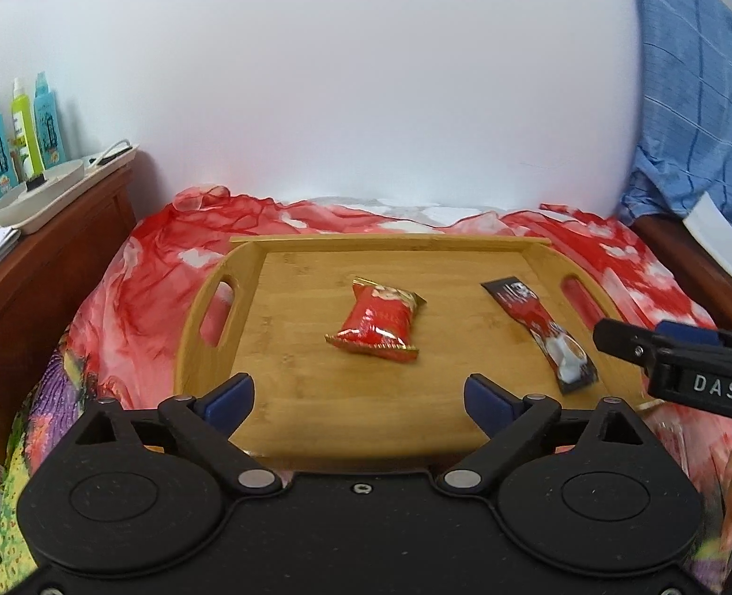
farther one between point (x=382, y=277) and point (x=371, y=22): Point (x=371, y=22)
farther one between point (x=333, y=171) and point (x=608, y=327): Point (x=333, y=171)
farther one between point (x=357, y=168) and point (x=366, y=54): Point (x=357, y=168)
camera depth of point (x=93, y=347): 27.0 cm
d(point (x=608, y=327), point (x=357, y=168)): 49.5 cm
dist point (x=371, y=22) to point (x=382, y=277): 40.6 cm
